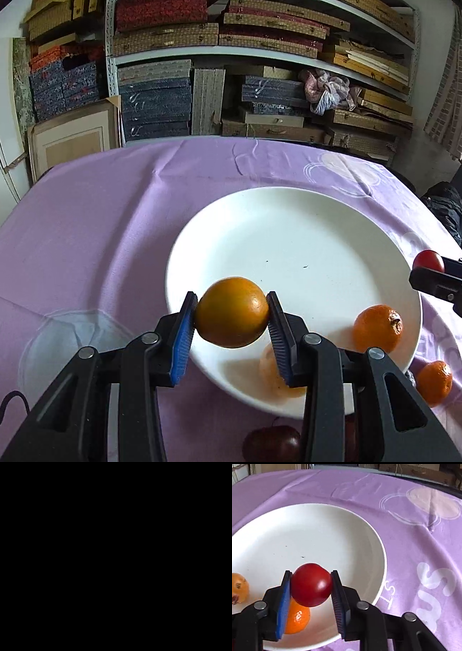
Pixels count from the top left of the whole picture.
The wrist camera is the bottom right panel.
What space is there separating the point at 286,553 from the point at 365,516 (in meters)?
0.172

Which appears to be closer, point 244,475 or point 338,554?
point 338,554

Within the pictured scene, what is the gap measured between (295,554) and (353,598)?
18.3 cm

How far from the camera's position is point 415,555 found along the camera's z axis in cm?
25.3

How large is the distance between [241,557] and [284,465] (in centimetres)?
121.1

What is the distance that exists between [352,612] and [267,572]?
19.1cm

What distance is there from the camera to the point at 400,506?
0.347 m

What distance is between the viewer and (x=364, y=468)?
111.2cm

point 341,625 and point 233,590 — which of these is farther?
point 233,590

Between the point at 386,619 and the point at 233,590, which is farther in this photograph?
the point at 233,590

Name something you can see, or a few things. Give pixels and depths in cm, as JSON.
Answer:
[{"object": "pale spotted fruit", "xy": [233, 588], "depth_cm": 15.7}, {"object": "red fruit", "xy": [311, 584], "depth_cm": 10.3}]

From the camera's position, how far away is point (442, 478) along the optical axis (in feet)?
3.070

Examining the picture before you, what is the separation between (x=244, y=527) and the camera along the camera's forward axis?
246mm

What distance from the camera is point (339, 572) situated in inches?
8.89

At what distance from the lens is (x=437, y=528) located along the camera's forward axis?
0.967 feet

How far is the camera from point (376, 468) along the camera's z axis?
108.6 centimetres

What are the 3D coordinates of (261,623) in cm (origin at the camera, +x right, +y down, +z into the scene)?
(-3.8, 3.3, 6.2)

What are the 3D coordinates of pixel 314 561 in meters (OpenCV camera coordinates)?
(-0.048, 0.007, 0.237)
